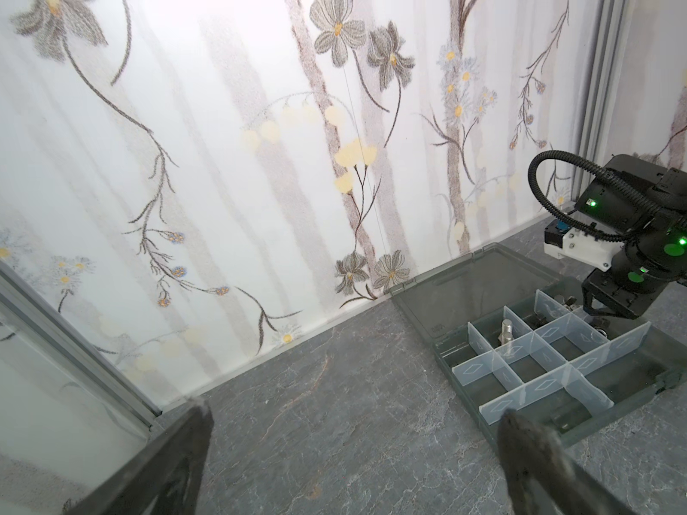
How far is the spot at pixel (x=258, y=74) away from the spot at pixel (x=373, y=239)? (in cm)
37.2
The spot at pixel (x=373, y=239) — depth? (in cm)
66.1
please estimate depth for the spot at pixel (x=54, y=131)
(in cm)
40.4
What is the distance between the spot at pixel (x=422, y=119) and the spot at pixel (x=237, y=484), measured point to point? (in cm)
69.6
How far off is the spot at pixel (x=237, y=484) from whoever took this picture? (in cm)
45.7
